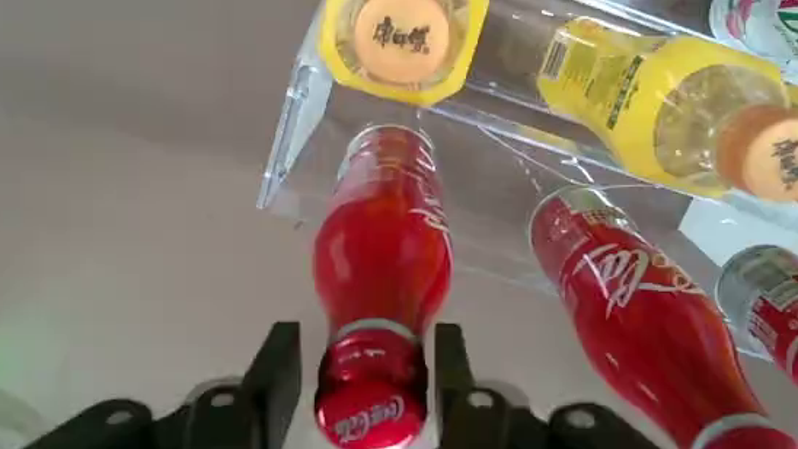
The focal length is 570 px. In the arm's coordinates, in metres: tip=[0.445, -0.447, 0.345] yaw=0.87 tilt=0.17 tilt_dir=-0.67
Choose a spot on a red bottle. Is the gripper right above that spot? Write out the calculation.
Red bottle: pixel (383, 233)
Going straight down, the gripper lands at: (368, 351)
Gap right in the image ≈ 0.004 m
Gap up in the image ≈ 0.022 m
Image right, in the arm's axes = (cos(yaw), sin(yaw)) = (cos(0.87), sin(0.87)) = (0.645, 0.764)
Image up, in the arm's axes = (-sin(yaw), cos(yaw)) = (-0.764, 0.645)
Move = gap right × image right + gap up × image up = 0.004 × (0.645, 0.764) + 0.022 × (-0.764, 0.645) = (-0.014, 0.017) m
Target = tip + move = (0.445, -0.447) + (-0.014, 0.017) = (0.431, -0.430) m
Length of the move = √((-0.014)² + 0.017²) = 0.022 m
Lined up (within 0.02 m)? 0.022 ≥ 0.02, so no
